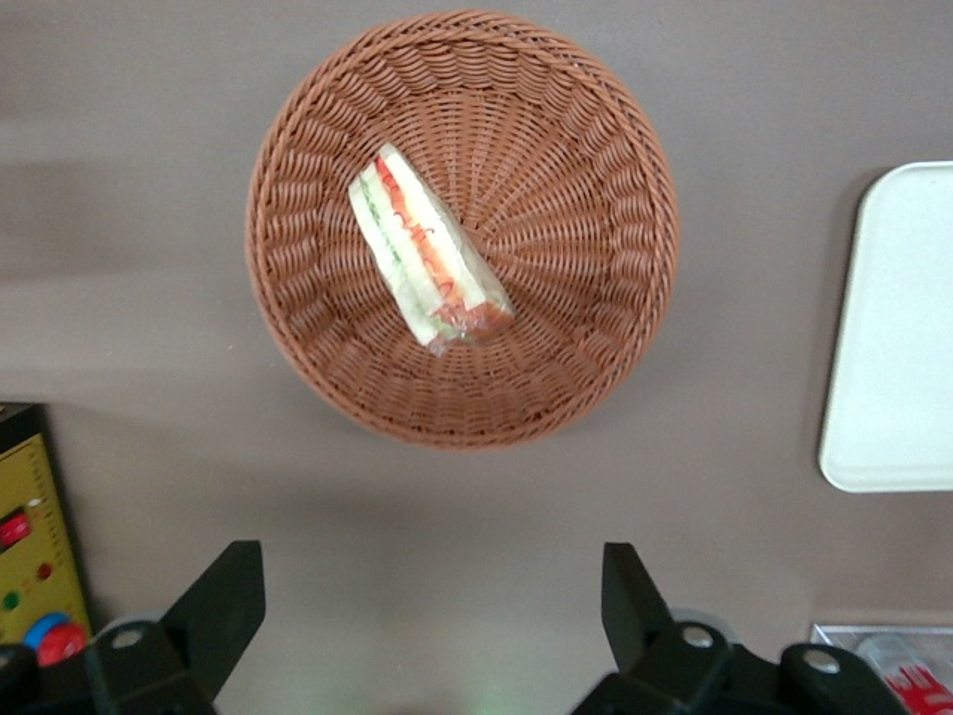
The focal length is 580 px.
What's the depth to the cream tray? Answer in centimeters. Answer: 45.2cm
which is deeper the round brown wicker basket or the sandwich Answer: the round brown wicker basket
Not the length, the width: how wide is the sandwich? Answer in centimeters. Answer: 5.5cm
length the sandwich please
Answer in centimeters. Answer: 14.5cm
